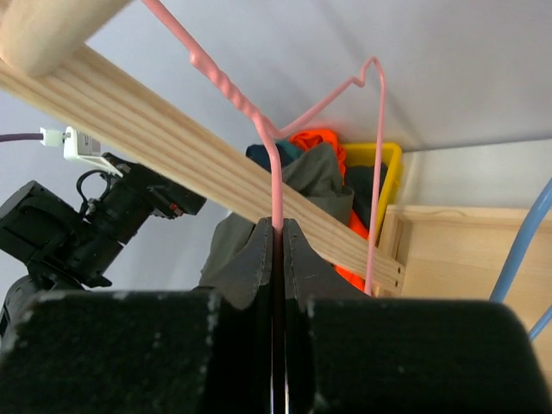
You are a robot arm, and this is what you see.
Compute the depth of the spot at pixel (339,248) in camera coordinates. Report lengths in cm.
Depth: 39.7 cm.
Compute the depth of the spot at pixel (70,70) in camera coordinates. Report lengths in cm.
Depth: 18.5 cm.
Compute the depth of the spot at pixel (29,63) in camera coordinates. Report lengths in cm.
Depth: 16.9 cm.
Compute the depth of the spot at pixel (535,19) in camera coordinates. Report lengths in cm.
Depth: 35.0 cm.
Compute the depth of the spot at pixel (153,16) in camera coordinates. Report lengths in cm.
Depth: 48.0 cm.
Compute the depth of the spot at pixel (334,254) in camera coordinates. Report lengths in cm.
Depth: 38.9 cm.
